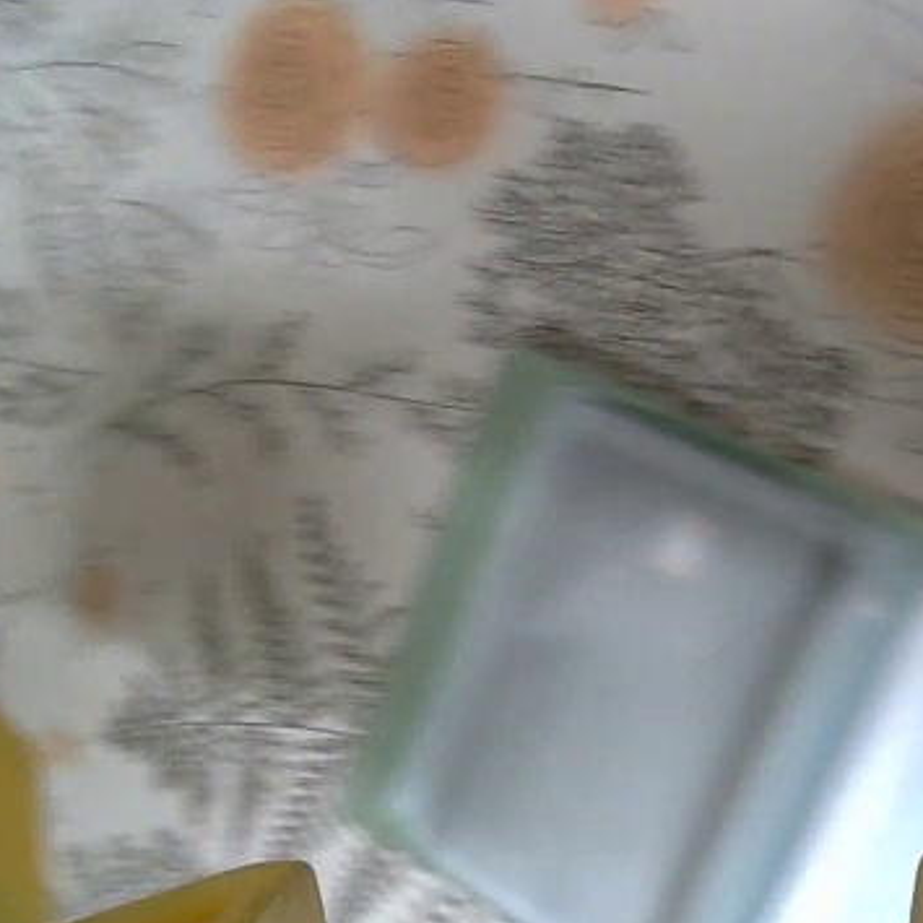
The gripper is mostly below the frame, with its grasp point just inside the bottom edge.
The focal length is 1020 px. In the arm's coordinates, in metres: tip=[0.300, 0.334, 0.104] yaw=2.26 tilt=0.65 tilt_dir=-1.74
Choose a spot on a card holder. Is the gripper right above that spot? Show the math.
Card holder: at (804, 729)
Where the gripper would land: (838, 746)
Error right in the picture: about -0.005 m
Error up in the picture: about 0.003 m
Picture right, in the arm's axes = (cos(yaw), sin(yaw)) = (cos(2.26), sin(2.26)) = (-0.636, 0.772)
Picture up, in the arm's axes = (-sin(yaw), cos(yaw)) = (-0.772, -0.636)
Move = error right * picture right + error up * picture up = -0.005 * (-0.636, 0.772) + 0.003 * (-0.772, -0.636) = (0.001, -0.006) m
New position = tip + move = (0.300, 0.334) + (0.001, -0.006) = (0.301, 0.328) m
Length of the move = sqrt(0.001^2 + (-0.006)^2) = 0.006 m
Lined up (within 0.02 m)? 0.006 < 0.02, so yes
